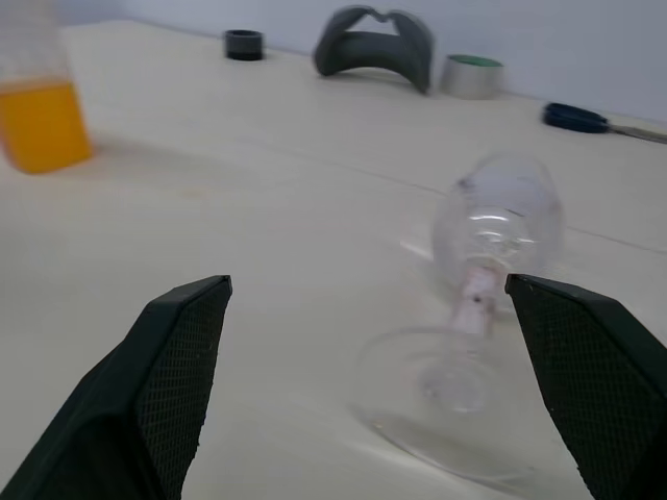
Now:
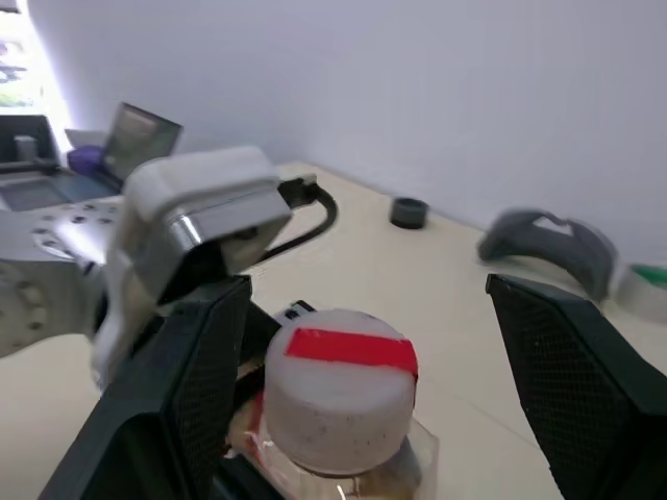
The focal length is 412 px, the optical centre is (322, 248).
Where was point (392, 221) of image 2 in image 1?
[229, 55]
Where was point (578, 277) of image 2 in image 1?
[408, 73]
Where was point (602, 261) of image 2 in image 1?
[422, 50]
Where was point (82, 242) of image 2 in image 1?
out of view
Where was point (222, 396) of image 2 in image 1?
on the gripper
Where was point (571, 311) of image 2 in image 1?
on the gripper
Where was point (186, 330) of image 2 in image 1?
on the gripper
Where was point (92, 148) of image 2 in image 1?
out of view
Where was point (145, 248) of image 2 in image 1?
moved
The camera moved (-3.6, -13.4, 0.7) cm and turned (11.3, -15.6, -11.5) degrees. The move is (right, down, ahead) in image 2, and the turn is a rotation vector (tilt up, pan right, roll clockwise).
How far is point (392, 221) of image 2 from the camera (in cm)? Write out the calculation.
Match in image 1: (229, 55)
Lens distortion: small
Without the rotation = (229, 55) rotated by (-11.3, 15.6, 11.5) degrees = (374, 146)
Disparity in y = 146 − 221 = -75 px
Pixels from centre = 146 − 248 = -102 px
Depth = (focal length × move down − pixels from centre × move ahead) / disparity = (412 × (-13.4) − (-102) × 0.7) / (-75) = (-5520.8 − (-71.4)) / (-75) = -5449.4 / (-75) = 72.7 cm
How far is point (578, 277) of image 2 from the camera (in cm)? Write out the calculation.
Match in image 1: (408, 73)
Lens distortion: too large to triangulate
Estimated depth ≈ 56.0 cm
